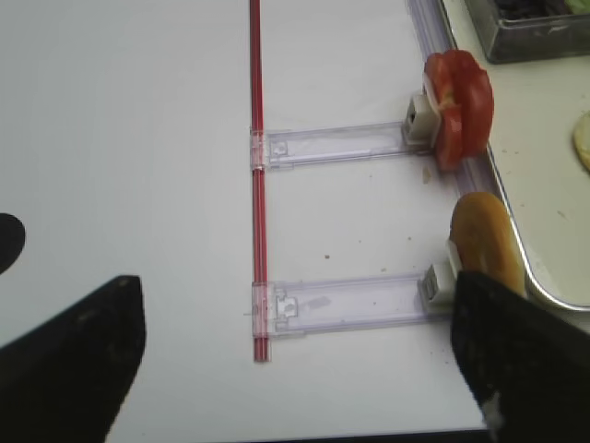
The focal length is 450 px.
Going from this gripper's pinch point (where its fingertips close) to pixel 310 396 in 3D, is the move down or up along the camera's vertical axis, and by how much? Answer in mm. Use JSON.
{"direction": "down", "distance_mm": 101}

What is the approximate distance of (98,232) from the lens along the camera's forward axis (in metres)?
0.372

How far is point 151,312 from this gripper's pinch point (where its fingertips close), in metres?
0.038

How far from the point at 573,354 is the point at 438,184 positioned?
305 millimetres

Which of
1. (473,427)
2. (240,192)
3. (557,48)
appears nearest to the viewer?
(473,427)

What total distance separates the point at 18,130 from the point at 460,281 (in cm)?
44.7

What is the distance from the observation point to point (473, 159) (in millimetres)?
366

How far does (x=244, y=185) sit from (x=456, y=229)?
0.174 m

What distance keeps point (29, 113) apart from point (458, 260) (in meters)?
0.408

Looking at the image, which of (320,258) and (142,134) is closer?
(320,258)

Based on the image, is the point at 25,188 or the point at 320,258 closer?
the point at 320,258

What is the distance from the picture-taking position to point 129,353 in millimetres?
97

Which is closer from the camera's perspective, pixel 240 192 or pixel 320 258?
pixel 320 258

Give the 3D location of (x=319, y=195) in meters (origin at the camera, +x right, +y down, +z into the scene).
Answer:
(0.019, -0.005, 0.372)

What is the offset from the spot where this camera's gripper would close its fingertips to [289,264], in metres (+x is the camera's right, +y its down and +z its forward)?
(-0.006, 0.021, 0.224)

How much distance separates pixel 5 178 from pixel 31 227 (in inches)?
2.43

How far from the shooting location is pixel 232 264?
349mm

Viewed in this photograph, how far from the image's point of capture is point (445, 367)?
0.357 feet

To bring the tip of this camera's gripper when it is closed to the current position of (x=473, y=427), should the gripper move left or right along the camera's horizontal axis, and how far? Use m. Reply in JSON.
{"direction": "right", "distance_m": 0.036}

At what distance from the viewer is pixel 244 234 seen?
360 mm

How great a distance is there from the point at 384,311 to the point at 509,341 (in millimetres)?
244

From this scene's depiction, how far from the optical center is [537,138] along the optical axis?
0.379 meters

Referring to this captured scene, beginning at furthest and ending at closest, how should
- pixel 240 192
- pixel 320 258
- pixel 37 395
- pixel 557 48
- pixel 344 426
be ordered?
1. pixel 557 48
2. pixel 240 192
3. pixel 320 258
4. pixel 344 426
5. pixel 37 395

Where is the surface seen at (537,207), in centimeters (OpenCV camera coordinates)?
(18.6, 0.5, 35.0)

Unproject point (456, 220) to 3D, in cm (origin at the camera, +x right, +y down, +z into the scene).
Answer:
(10.5, 1.3, 29.6)

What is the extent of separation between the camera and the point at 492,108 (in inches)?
12.38

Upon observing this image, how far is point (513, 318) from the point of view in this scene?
0.291ft
